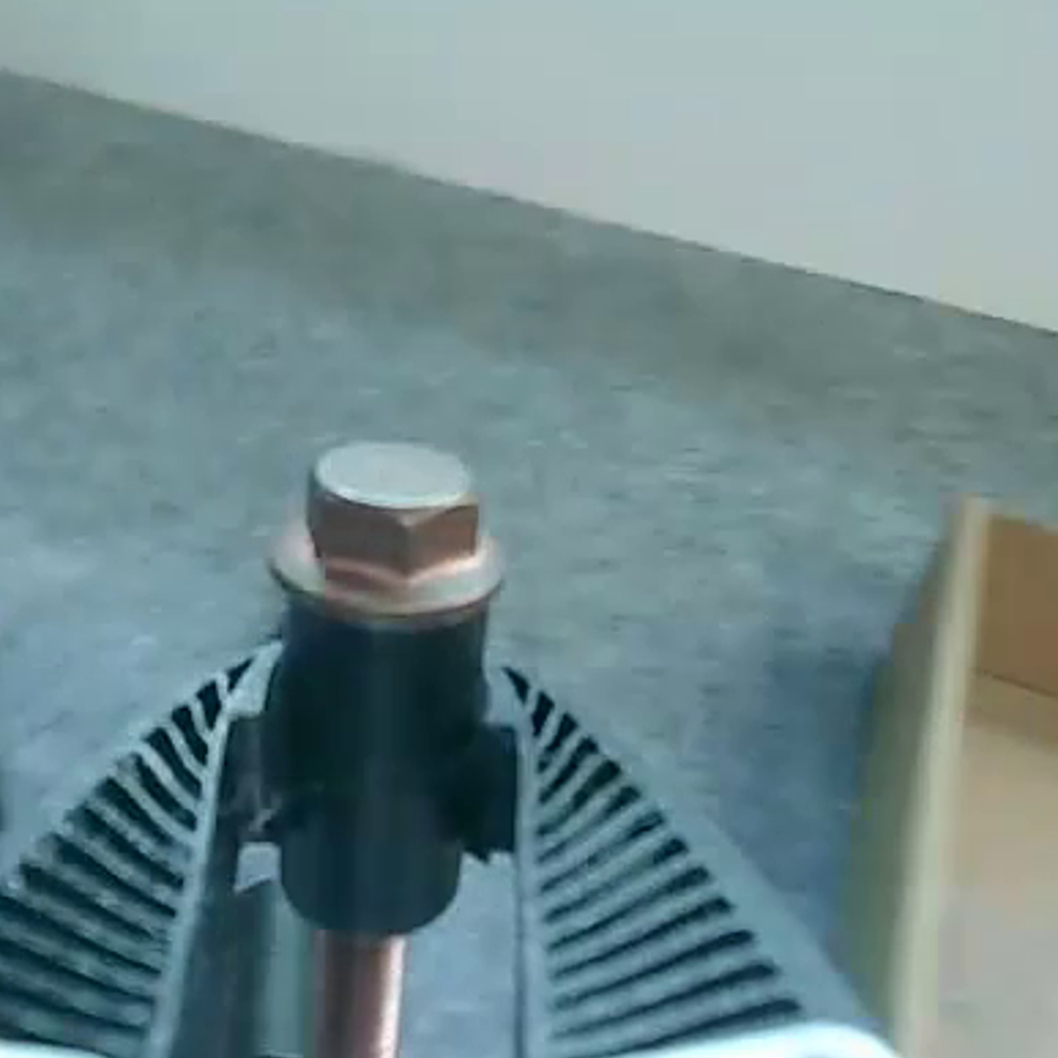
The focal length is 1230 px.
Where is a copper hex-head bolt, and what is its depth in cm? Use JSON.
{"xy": [386, 545], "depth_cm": 10.3}
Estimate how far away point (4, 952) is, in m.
0.083
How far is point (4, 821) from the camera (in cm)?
24.5
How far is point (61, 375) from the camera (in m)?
0.371
